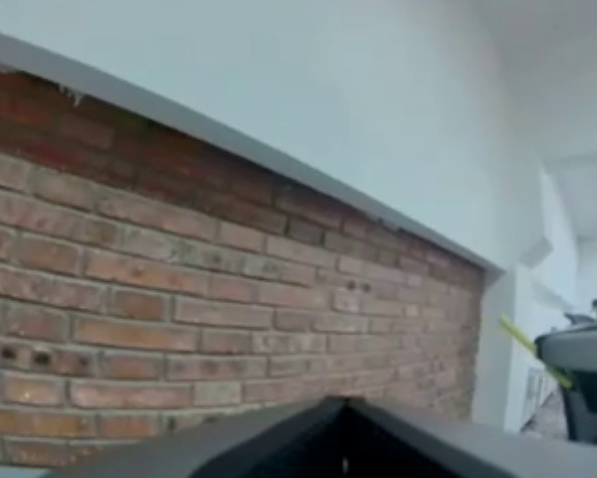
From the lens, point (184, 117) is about 0.51 m away.
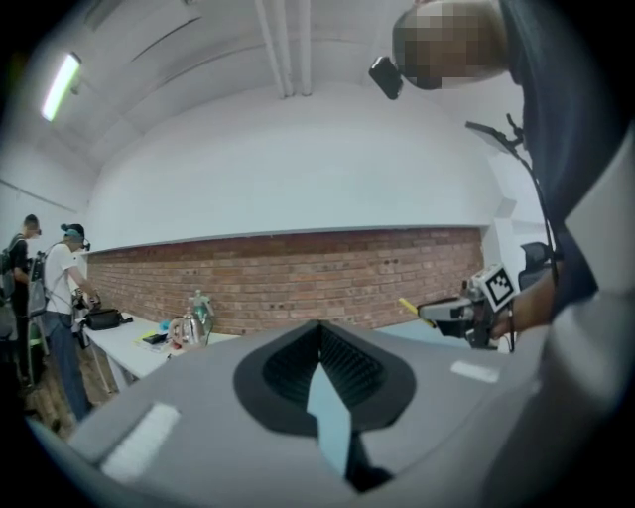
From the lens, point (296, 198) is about 0.82 m away.
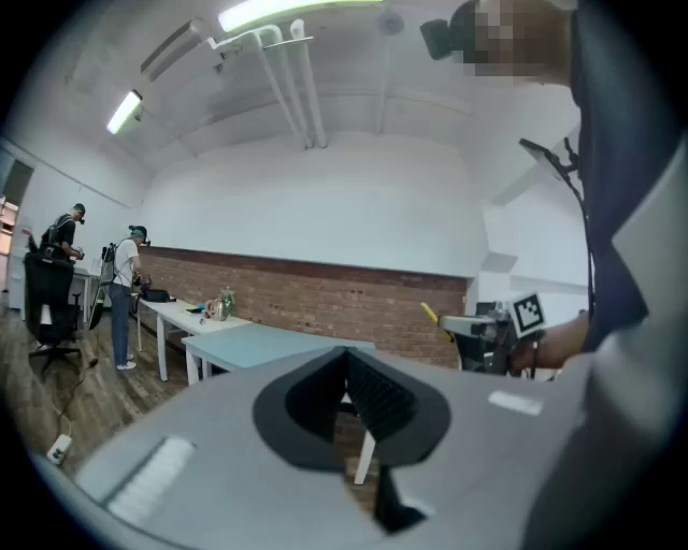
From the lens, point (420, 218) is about 1.33 m away.
